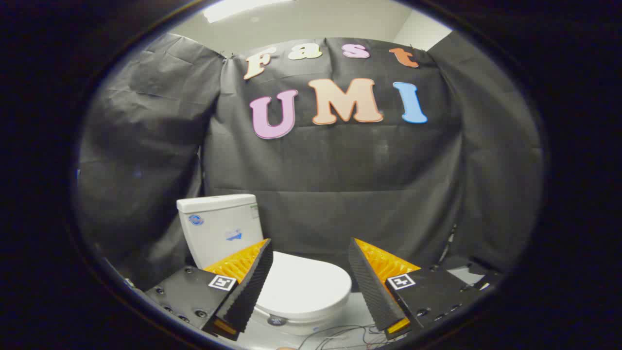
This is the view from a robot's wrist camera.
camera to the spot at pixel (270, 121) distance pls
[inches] 26.6 inches
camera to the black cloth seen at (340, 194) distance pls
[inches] 25.5 inches
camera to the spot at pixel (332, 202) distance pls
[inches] 25.9 inches
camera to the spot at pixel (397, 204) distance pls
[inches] 24.0 inches
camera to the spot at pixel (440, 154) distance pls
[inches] 21.6 inches
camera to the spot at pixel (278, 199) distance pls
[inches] 27.5 inches
